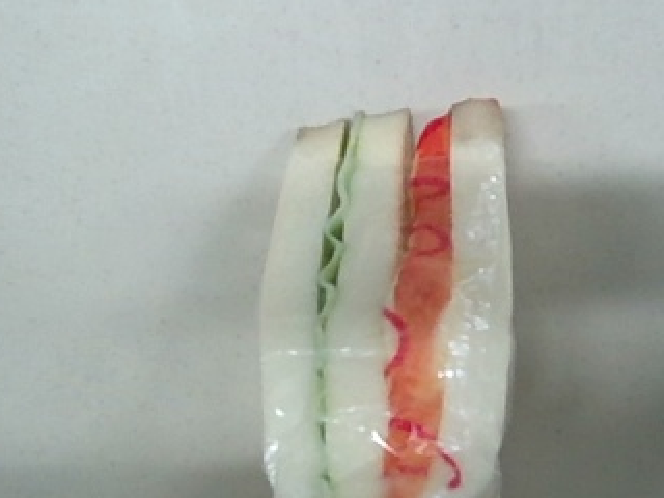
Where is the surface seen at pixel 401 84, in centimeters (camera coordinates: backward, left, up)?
(-19.0, -1.7, 3.8)

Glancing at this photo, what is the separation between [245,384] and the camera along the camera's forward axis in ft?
0.69

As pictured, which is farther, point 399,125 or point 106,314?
point 106,314

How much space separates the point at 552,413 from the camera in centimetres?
20.1

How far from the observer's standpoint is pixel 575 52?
0.18 m

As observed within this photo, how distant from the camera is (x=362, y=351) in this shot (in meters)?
0.14

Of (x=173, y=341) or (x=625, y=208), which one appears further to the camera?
(x=173, y=341)

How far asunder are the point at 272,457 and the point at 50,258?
0.333ft

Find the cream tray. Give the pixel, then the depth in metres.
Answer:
(21, 200), 0.209 metres

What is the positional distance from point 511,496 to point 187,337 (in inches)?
3.72

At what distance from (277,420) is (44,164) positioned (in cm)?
10.2

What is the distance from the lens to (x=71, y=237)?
209mm

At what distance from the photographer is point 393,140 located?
0.17 m

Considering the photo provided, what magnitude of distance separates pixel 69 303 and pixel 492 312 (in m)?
0.12

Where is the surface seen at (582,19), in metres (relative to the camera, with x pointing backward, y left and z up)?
(-0.181, -0.057, 0.053)

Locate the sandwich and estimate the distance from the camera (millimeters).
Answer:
(386, 345), 139 millimeters

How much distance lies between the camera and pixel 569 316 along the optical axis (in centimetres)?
19.5

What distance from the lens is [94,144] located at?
0.20 m
